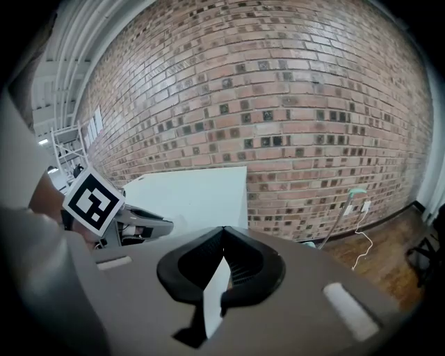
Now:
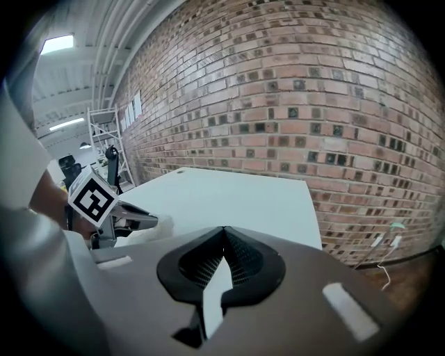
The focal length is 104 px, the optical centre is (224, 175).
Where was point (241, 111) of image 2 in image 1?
[182, 115]
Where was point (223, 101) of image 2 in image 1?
[167, 109]
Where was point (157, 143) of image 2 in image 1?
[119, 155]
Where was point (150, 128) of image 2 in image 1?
[112, 141]
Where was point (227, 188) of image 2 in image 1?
[176, 183]
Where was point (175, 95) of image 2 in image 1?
[129, 108]
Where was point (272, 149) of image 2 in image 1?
[212, 144]
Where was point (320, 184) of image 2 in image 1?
[262, 166]
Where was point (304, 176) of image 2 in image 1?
[245, 162]
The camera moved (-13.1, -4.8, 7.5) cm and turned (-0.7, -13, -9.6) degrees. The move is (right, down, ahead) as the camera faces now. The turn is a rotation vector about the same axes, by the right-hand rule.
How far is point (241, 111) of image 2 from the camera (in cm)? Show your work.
Same point in image 1: (182, 115)
Lens distortion: too large to triangulate
Depth ≈ 45.0 cm
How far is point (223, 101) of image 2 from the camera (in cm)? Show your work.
Same point in image 1: (167, 109)
Lens distortion: too large to triangulate
Depth ≈ 47.0 cm
